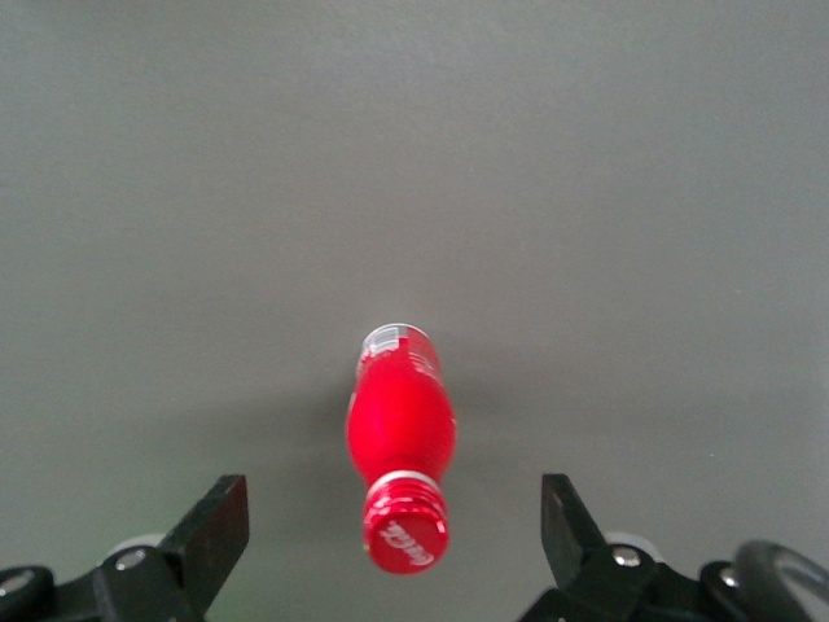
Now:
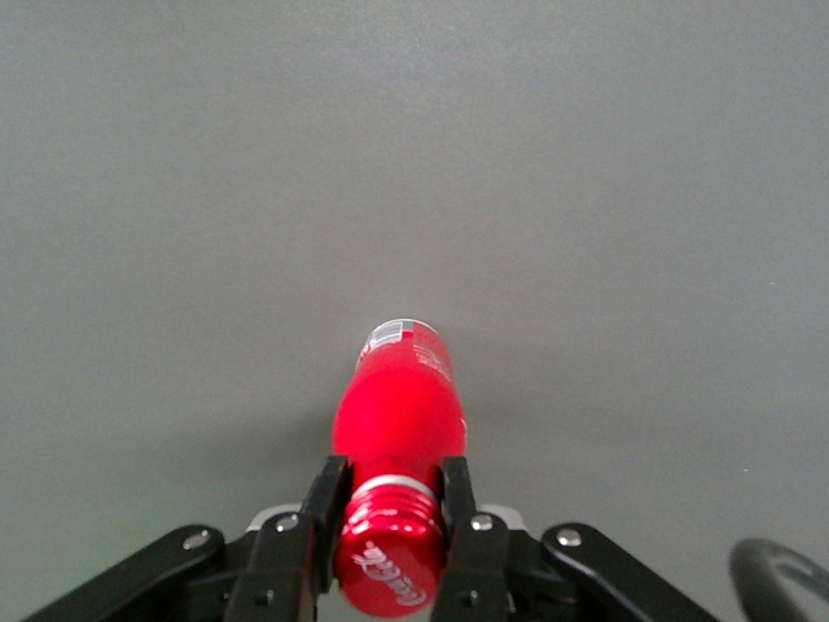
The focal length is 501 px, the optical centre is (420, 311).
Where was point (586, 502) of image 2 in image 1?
[573, 484]
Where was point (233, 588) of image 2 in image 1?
on the gripper
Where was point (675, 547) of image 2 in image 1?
[651, 524]
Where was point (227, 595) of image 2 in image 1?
on the gripper
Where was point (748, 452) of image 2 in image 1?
[718, 443]
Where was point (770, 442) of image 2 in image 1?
[738, 435]
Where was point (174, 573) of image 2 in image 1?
on the gripper
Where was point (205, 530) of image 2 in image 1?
on the gripper
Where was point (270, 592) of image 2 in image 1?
on the gripper
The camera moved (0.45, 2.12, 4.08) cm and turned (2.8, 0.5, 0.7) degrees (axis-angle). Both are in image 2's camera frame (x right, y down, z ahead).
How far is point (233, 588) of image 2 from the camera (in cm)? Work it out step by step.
Same point in image 1: it moves with the camera, so can't triangulate
Estimated depth ≈ 8.0 cm
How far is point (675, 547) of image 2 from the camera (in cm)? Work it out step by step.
Same point in image 1: (651, 524)
Lens distortion: small
Corrected for the turn = (651, 524) rotated by (-2.8, -0.5, -0.7) degrees = (654, 550)
Parallax in x = 654 - 675 = -21 px
Pixels from centre = 654 - 420 = 234 px
Depth = (focal length · move right - pixels from centre · move ahead) / parallax = (501 · 0.45 - 234 · 4.08) / (-21) = (225.45 - 954.72) / (-21) = -729.27 / (-21) = 34.7 cm
